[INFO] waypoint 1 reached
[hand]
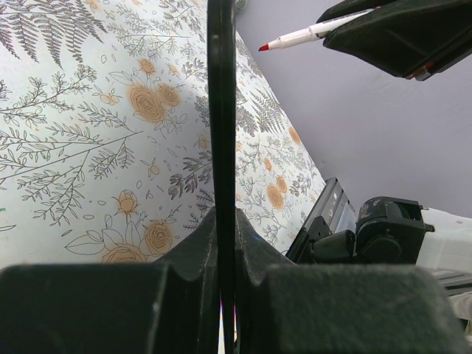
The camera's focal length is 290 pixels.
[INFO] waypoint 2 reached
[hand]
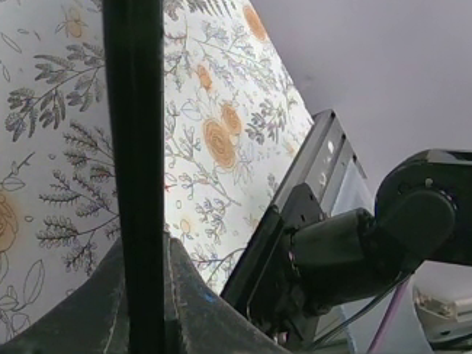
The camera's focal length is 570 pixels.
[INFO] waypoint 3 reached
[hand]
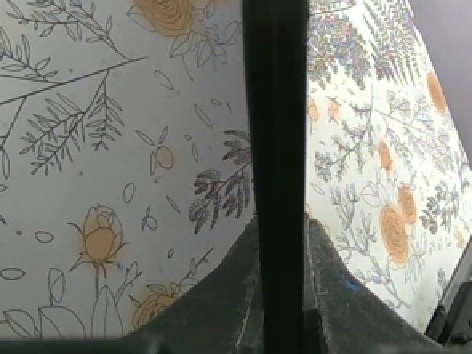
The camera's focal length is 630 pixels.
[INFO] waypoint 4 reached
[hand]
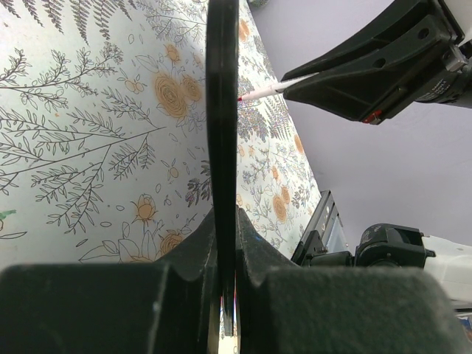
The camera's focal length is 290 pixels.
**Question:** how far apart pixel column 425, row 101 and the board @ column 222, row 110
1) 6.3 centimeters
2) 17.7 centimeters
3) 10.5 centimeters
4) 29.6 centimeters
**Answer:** 4

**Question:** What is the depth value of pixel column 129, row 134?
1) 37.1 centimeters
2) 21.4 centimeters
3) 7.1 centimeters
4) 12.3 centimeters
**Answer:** 2

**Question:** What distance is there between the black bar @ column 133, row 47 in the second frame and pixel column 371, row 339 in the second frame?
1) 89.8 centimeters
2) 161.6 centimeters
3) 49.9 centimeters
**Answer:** 3

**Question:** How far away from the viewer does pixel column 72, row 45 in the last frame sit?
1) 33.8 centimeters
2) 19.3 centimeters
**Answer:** 2

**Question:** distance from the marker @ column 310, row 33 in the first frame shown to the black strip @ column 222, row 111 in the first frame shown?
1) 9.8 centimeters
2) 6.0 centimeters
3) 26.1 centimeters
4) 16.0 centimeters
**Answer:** 4

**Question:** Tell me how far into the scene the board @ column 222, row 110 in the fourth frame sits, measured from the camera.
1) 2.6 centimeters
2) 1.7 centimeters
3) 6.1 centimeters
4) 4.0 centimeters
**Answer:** 3

